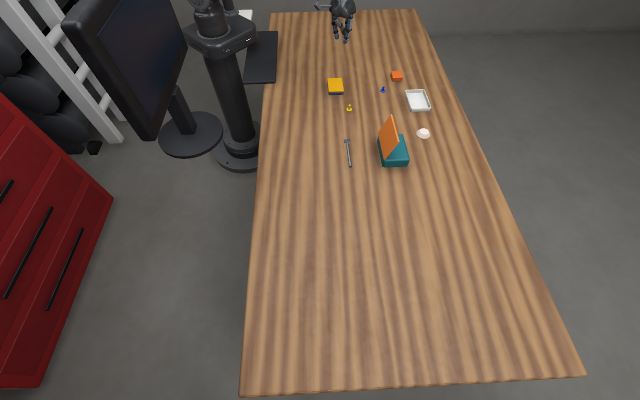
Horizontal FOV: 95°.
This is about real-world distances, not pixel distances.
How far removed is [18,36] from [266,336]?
199.2 cm

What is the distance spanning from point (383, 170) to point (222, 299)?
109.0 cm

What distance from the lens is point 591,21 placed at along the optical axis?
2.92 meters

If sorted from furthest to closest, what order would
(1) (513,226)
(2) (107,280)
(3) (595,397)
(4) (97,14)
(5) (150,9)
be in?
(2) (107,280) > (3) (595,397) > (1) (513,226) > (5) (150,9) > (4) (97,14)

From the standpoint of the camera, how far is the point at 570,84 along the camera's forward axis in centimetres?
254.1

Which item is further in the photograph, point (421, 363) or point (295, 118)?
point (295, 118)

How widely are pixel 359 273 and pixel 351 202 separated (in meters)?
0.26

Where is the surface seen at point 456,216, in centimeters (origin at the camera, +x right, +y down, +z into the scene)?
(46.8, 5.7, 100.8)

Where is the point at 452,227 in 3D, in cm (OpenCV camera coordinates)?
(44.4, 9.2, 98.5)

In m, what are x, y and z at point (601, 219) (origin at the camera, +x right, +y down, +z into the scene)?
(1.740, 0.121, 1.818)

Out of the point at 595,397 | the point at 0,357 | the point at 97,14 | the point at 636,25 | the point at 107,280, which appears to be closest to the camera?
the point at 97,14

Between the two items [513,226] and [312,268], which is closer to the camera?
[312,268]

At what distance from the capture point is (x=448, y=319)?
827 millimetres

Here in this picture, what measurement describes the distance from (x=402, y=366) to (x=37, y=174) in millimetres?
1745

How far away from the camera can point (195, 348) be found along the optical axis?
4.717 ft

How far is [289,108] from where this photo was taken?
1.31m

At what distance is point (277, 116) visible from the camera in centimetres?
128.5

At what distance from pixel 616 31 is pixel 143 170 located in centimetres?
462.0

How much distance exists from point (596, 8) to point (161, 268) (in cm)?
434.7

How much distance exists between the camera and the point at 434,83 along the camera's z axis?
140.5cm

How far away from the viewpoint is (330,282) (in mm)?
886

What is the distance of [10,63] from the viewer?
5.031ft

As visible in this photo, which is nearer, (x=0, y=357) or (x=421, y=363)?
(x=421, y=363)
